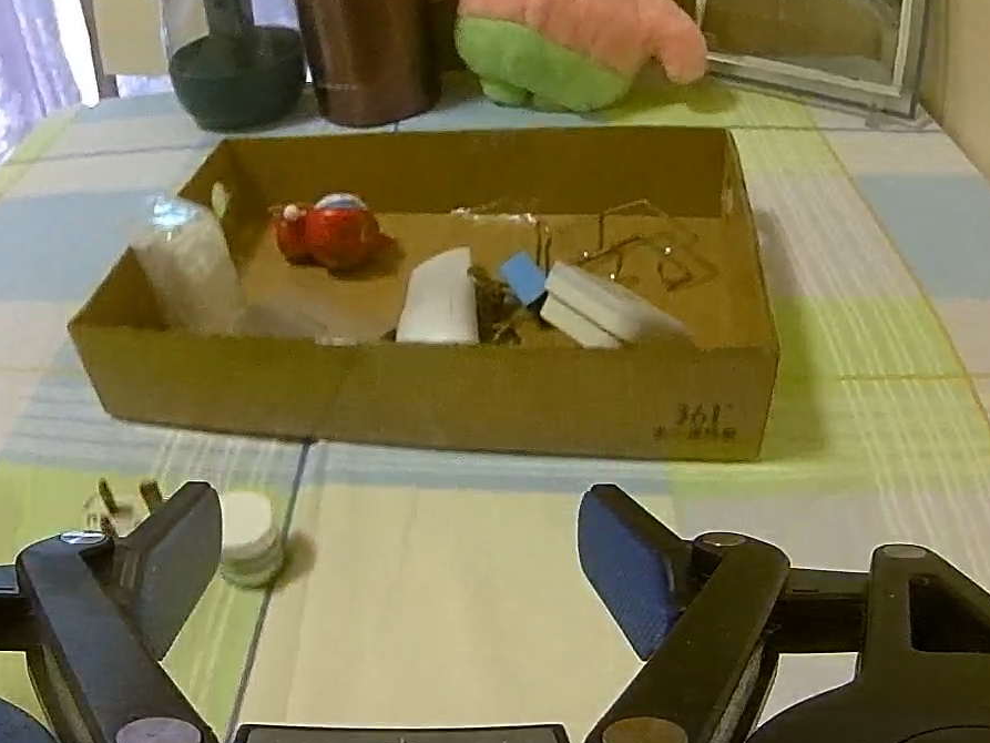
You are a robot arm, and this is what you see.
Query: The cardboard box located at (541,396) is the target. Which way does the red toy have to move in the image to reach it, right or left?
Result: right
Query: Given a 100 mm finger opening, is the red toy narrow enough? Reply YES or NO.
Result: YES
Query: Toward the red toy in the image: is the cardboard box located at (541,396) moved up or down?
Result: up
